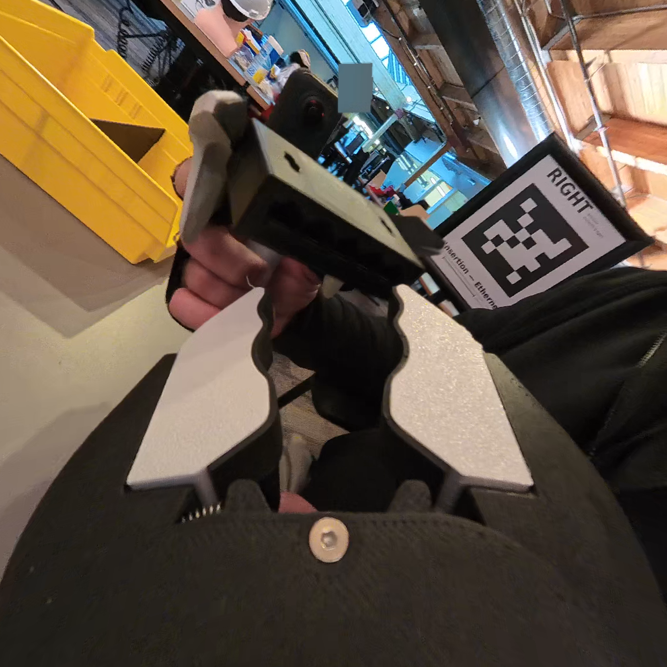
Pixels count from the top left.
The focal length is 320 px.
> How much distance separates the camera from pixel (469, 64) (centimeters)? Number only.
362.9
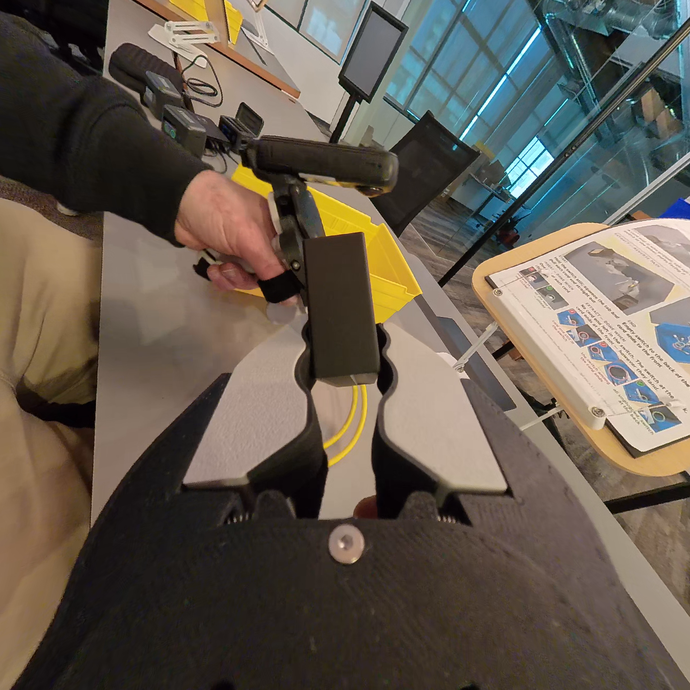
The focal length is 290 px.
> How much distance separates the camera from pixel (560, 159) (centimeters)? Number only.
151.9
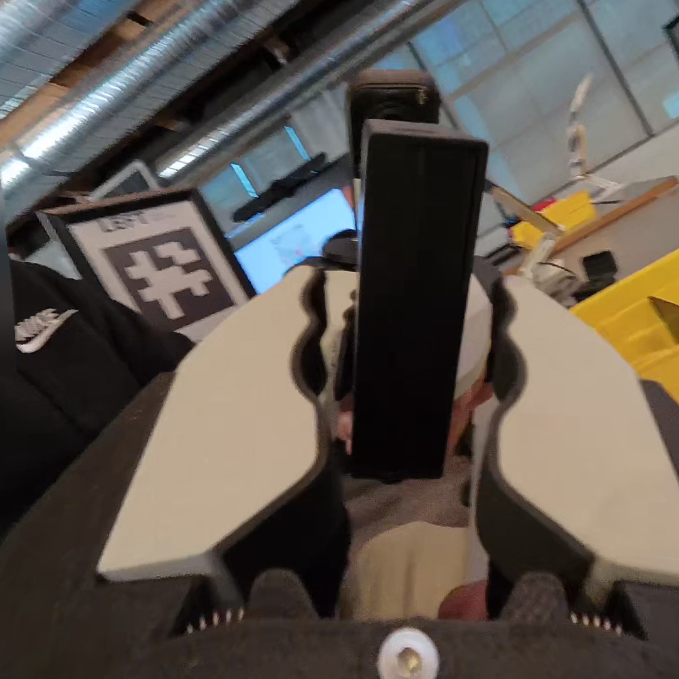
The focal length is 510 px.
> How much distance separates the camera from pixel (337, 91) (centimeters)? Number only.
466.1
